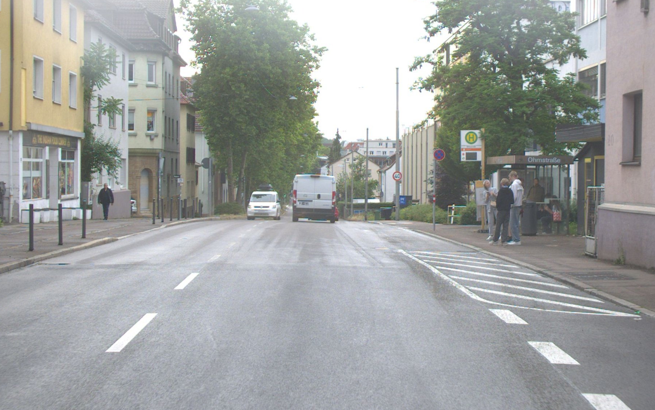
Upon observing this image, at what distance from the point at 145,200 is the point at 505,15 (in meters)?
38.3

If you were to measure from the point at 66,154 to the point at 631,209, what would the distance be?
101ft

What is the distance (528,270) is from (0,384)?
1596 cm

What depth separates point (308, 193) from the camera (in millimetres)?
57691

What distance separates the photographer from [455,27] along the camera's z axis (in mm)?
45390

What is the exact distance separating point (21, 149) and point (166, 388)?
116 feet

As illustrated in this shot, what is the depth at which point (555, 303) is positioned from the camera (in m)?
17.0

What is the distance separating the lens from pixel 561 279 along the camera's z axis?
21.2 metres

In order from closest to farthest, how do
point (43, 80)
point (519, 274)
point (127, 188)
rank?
point (519, 274) < point (43, 80) < point (127, 188)

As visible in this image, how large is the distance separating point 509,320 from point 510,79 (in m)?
29.5

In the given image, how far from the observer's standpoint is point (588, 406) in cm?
883

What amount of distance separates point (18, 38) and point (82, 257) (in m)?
20.8

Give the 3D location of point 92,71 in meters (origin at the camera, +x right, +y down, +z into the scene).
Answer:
(-10.26, -5.79, 54.36)

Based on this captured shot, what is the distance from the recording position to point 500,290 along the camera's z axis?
1873cm

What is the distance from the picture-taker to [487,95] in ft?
143

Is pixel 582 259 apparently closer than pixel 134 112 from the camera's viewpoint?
Yes

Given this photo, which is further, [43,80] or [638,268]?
[43,80]

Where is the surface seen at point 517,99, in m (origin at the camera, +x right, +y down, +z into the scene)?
(6.59, -3.65, 43.15)

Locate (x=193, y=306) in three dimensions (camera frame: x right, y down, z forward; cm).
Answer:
(-156, 117, 1446)

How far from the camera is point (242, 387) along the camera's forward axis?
8.99m

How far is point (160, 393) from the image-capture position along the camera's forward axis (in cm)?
874

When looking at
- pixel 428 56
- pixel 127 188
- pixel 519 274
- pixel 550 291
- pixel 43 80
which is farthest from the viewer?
pixel 127 188

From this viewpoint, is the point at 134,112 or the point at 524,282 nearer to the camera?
the point at 524,282
